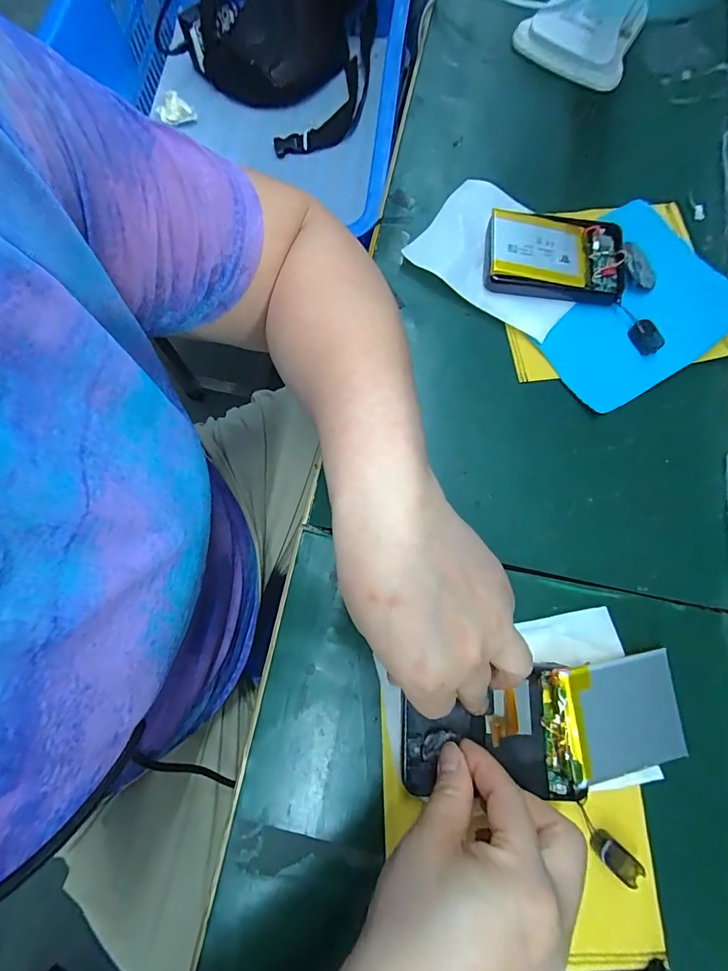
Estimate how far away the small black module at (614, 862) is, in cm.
23.9
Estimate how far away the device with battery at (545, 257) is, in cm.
33.8
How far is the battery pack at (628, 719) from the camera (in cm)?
25.2
